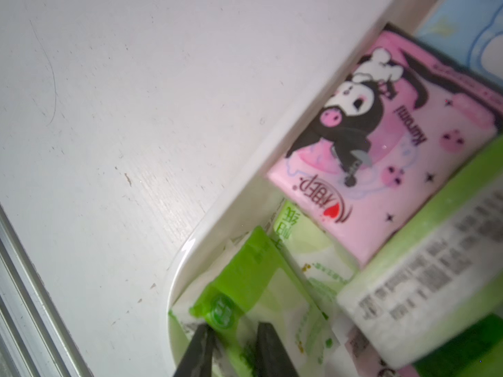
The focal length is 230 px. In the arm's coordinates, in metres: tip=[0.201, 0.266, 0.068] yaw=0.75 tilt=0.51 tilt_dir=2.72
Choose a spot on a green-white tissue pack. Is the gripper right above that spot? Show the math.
Green-white tissue pack: pixel (256, 285)
Spot straight below the gripper: (230, 336)
Offset right in the image ≈ 0.009 m
Offset up in the image ≈ 0.019 m
Image right, in the arm's axes = (cos(yaw), sin(yaw)) = (cos(0.75), sin(0.75)) = (0.732, 0.682)
Image up, in the arm's axes = (-sin(yaw), cos(yaw)) = (-0.682, 0.732)
Move = offset right × image right + offset up × image up = 0.009 × (0.732, 0.682) + 0.019 × (-0.682, 0.732) = (-0.006, 0.020) m
New position = tip + move = (0.201, 0.266) + (-0.006, 0.020) = (0.195, 0.286) m
Length of the move = √((-0.006)² + 0.020²) = 0.021 m
Lined up (within 0.02 m)? 0.021 ≥ 0.02, so no
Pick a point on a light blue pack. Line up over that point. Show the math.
Light blue pack: pixel (488, 46)
Spot straight below the gripper: (230, 336)
Offset right in the image ≈ 0.088 m
Offset up in the image ≈ 0.101 m
Image right, in the arm's axes = (cos(yaw), sin(yaw)) = (cos(0.75), sin(0.75)) = (0.732, 0.682)
Image up, in the arm's axes = (-sin(yaw), cos(yaw)) = (-0.682, 0.732)
Move = offset right × image right + offset up × image up = 0.088 × (0.732, 0.682) + 0.101 × (-0.682, 0.732) = (-0.004, 0.134) m
New position = tip + move = (0.201, 0.266) + (-0.004, 0.134) = (0.197, 0.400) m
Length of the move = √((-0.004)² + 0.134²) = 0.134 m
Lined up to begin with (within 0.02 m)? 0.134 ≥ 0.02, so no
